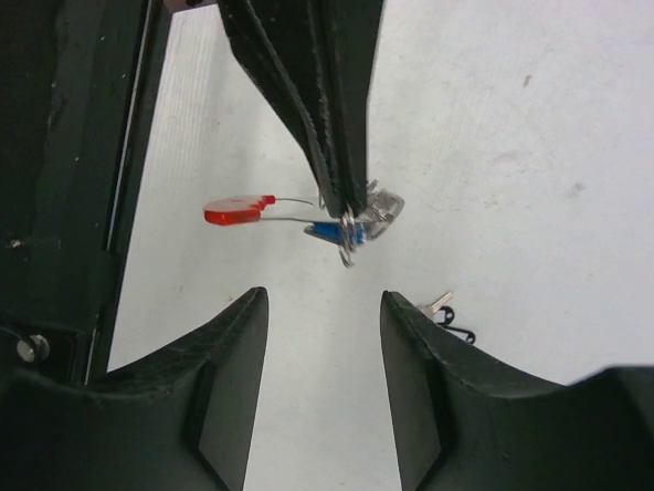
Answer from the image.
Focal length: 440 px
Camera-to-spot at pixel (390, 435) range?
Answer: The spot at pixel (390, 435) is at a depth of 506 millimetres.
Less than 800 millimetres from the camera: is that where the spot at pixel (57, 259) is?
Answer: Yep
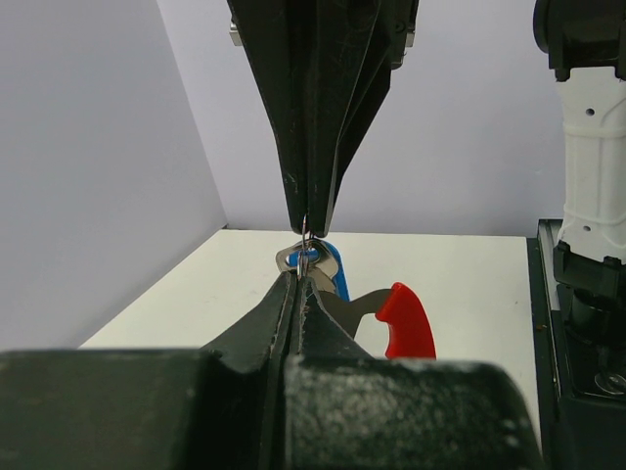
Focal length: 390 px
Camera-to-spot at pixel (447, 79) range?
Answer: The spot at pixel (447, 79) is at a depth of 669 millimetres.
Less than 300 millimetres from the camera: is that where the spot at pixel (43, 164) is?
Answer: Nope
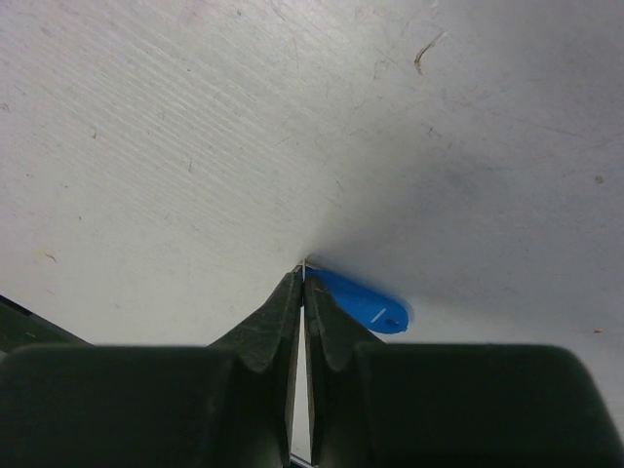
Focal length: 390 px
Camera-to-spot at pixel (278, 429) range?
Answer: The spot at pixel (278, 429) is at a depth of 69 millimetres.
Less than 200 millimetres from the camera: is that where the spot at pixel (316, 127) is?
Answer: Yep
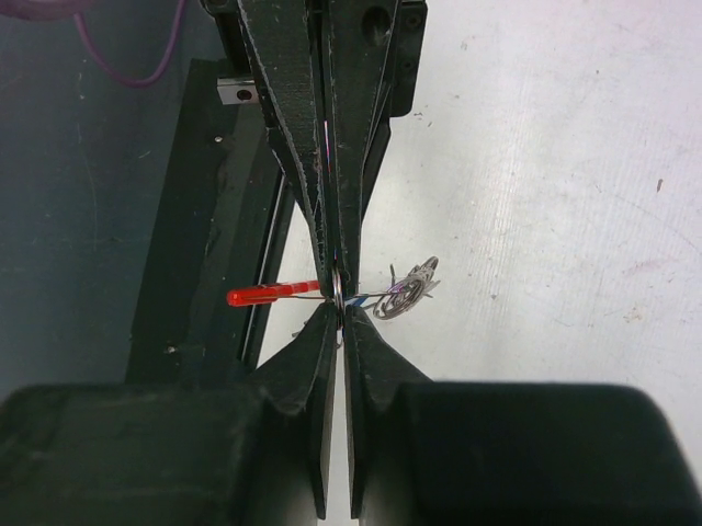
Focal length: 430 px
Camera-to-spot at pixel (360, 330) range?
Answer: The spot at pixel (360, 330) is at a depth of 117 millimetres.
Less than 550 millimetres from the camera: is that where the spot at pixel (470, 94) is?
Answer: Yep
